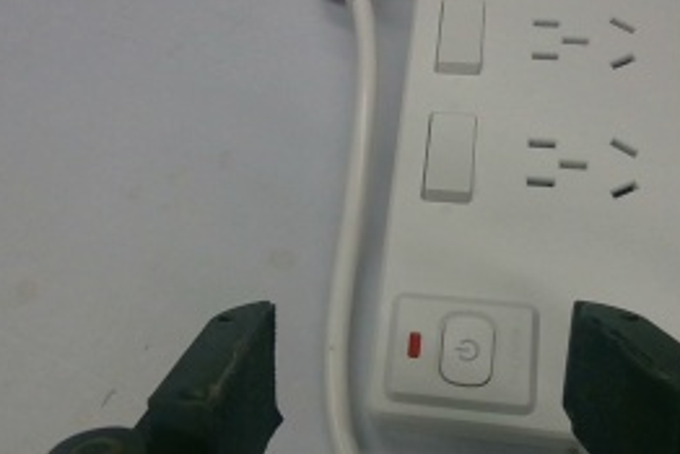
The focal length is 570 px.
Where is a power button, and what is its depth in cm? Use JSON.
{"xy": [465, 351], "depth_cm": 14.2}
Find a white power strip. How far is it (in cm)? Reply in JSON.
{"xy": [546, 193], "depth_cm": 15.6}
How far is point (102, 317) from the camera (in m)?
0.183
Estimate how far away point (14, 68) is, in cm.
21.9
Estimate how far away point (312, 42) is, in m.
0.210
